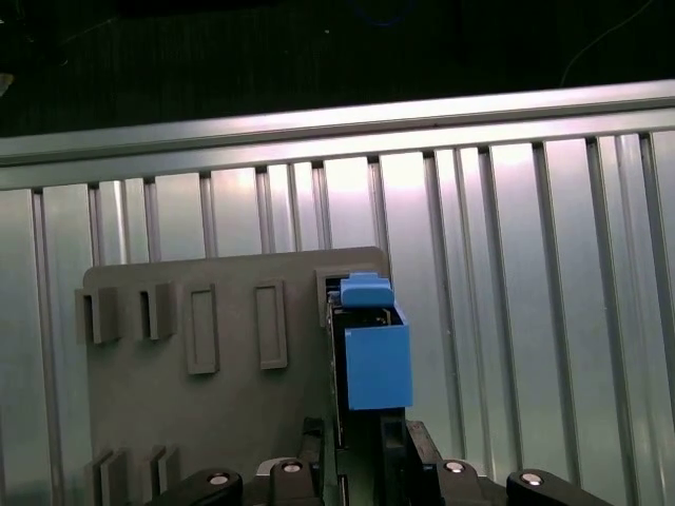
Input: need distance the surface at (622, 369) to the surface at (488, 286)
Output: 114 mm.
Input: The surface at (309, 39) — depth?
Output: 1112 mm.
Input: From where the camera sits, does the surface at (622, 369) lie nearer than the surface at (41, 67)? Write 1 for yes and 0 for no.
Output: 1
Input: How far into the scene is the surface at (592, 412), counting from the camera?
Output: 294 mm.
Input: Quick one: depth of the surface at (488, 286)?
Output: 295 mm.
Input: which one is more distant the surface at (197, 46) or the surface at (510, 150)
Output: The surface at (197, 46).
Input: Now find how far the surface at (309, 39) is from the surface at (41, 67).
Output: 722 mm.
